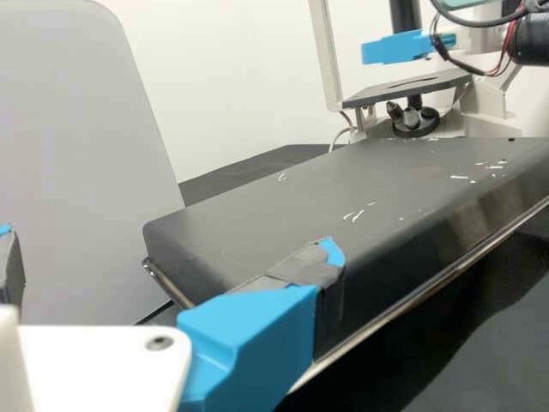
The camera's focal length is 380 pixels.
farther one between the dark flat case located at column 386, row 207 and the white appliance located at column 78, row 154: the white appliance
farther one between the spot at column 333, row 83 and the spot at column 367, row 190: the spot at column 333, row 83
farther one between the spot at column 429, row 153 and the microscope located at column 325, row 51: the microscope located at column 325, row 51
farther one between the spot at column 301, row 35 and the spot at column 509, row 396: the spot at column 301, row 35
